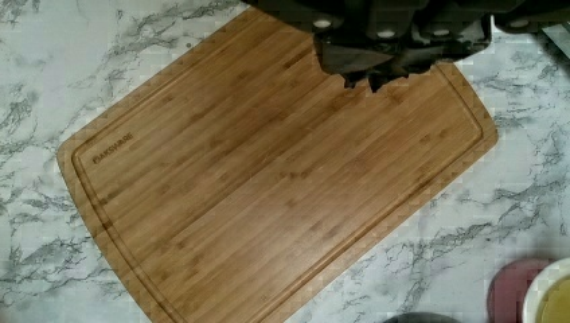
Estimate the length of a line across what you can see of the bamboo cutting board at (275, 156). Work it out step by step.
Actual size ≈ 29.6 cm
Edges: (194, 47), (354, 262)
Size in the image = √((354 - 194)² + (262 - 47)²) = 268 px
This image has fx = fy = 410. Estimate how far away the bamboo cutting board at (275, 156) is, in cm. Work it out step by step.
Distance from the camera = focal length · actual size / size in the image = 410 · 29.6 / 268 = 45.3 cm
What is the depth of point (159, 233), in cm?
43.6
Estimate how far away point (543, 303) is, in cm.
34.1
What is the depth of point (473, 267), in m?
0.434
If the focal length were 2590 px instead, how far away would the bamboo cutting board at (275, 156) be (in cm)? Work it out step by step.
Distance from the camera = focal length · actual size / size in the image = 2590 · 29.6 / 268 = 286.1 cm
